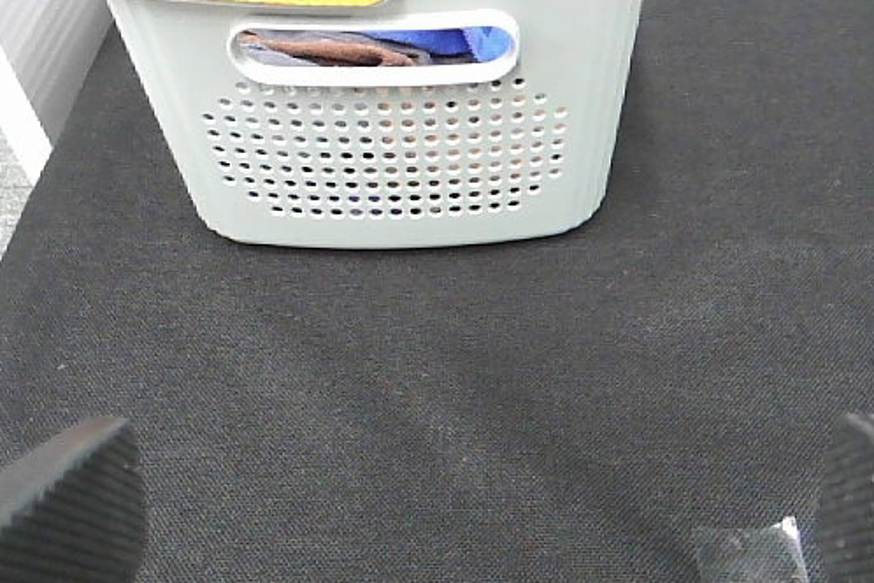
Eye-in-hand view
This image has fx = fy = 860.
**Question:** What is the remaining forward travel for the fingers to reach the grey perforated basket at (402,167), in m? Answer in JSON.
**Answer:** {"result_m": 0.314}

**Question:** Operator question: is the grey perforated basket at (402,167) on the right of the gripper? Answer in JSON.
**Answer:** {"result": false}

